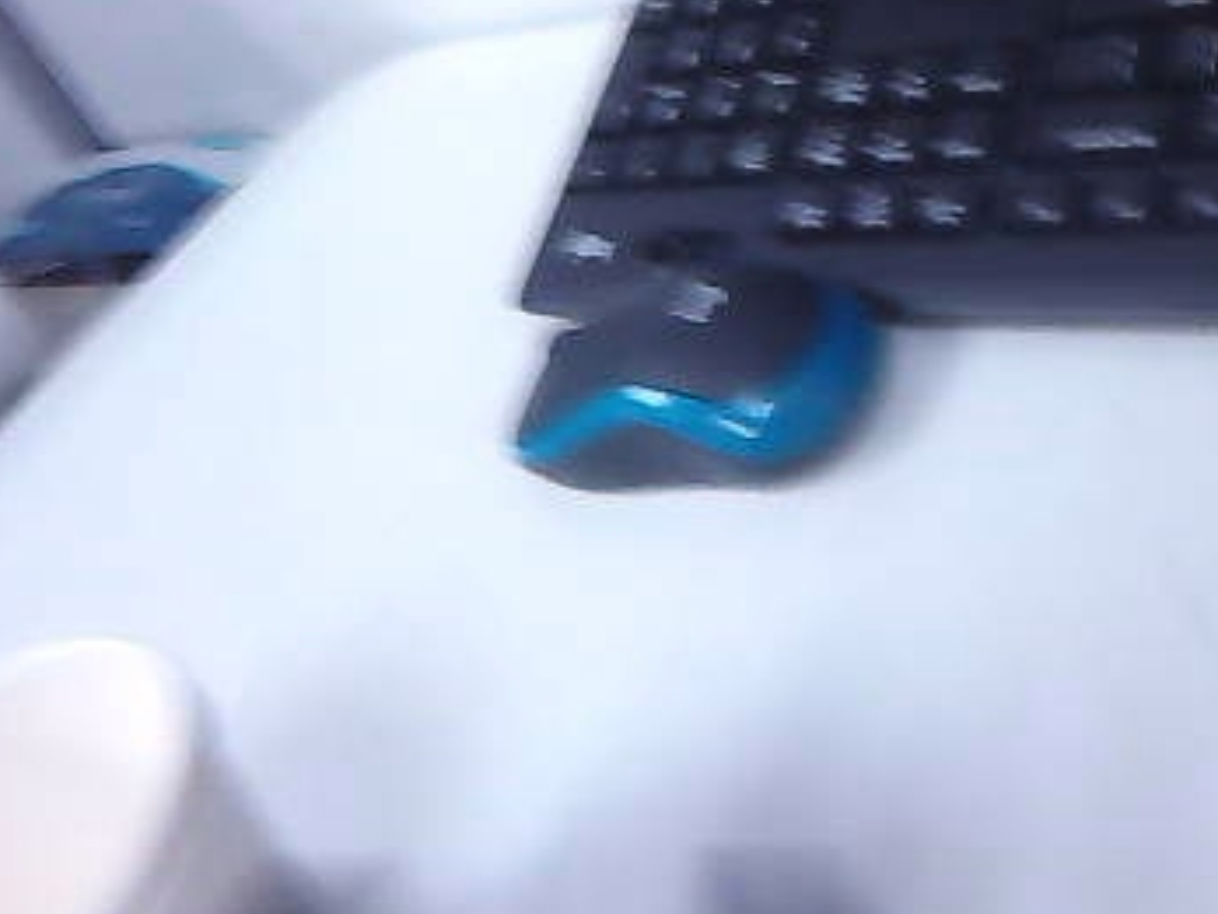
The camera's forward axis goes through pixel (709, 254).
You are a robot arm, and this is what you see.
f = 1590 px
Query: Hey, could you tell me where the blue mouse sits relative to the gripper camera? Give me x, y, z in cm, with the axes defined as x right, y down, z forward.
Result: (0.4, 2.6, 34.8)
